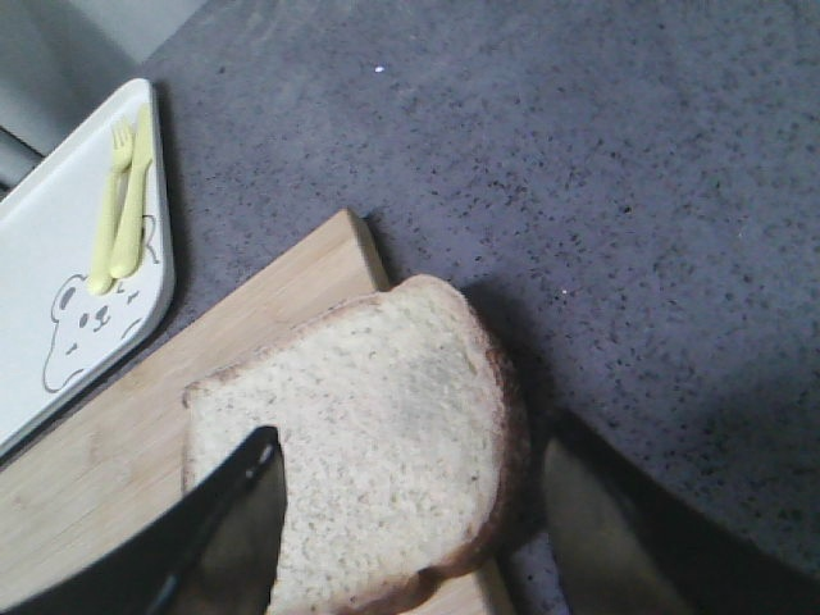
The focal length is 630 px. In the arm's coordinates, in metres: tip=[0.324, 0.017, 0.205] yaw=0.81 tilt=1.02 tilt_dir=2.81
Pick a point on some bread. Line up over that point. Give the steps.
Bread: pixel (388, 396)
Where the gripper would land: (614, 539)
Offset right in the image ≈ -0.055 m
Offset up in the image ≈ 0.047 m
Image right, in the arm's axes = (cos(yaw), sin(yaw)) = (cos(0.81), sin(0.81)) = (0.689, 0.724)
Image up, in the arm's axes = (-sin(yaw), cos(yaw)) = (-0.724, 0.689)
Move = offset right * image right + offset up * image up = -0.055 * (0.689, 0.724) + 0.047 * (-0.724, 0.689) = (-0.072, -0.007) m
Goal = tip + move = (0.324, 0.017) + (-0.072, -0.007) = (0.252, 0.010) m
Distance to move = sqrt((-0.072)^2 + (-0.007)^2) = 0.072 m
Lined up before moving (within 0.02 m)? 0.072 >= 0.02, so no
